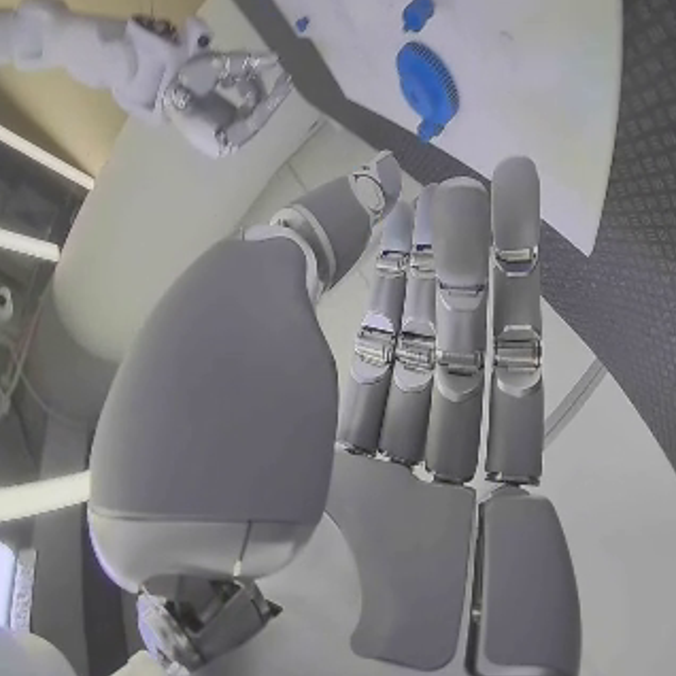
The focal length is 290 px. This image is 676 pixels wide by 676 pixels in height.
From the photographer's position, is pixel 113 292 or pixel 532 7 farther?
pixel 113 292

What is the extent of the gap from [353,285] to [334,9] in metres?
1.059

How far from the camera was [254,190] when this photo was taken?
143.6 cm

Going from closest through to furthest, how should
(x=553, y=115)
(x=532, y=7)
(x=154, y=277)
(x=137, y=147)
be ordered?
(x=532, y=7) < (x=553, y=115) < (x=137, y=147) < (x=154, y=277)

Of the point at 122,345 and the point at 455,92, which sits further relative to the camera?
the point at 122,345

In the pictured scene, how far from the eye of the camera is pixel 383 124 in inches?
14.25

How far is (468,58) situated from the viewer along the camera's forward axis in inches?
5.28

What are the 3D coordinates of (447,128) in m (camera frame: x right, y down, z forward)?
(0.100, -0.146, 0.219)

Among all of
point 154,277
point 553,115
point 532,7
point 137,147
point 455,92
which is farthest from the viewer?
point 154,277

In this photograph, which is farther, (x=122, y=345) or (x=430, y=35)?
(x=122, y=345)

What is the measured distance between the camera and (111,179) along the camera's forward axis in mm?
1013

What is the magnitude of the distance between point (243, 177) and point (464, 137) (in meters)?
1.419

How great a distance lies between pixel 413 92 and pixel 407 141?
0.167 m

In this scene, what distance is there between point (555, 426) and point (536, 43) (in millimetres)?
939

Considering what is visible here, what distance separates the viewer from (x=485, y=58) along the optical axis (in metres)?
0.123

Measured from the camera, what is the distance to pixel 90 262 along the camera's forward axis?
3.819 ft

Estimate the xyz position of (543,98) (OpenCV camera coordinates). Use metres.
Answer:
(0.113, -0.098, 0.110)

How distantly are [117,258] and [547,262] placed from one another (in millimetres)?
1720

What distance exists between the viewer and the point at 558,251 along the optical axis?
20.2 centimetres

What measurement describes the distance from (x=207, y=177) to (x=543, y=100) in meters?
1.495

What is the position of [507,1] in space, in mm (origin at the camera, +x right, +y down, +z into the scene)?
(82, -120, 83)

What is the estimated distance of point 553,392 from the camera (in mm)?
772

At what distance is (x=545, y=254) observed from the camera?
0.748 feet
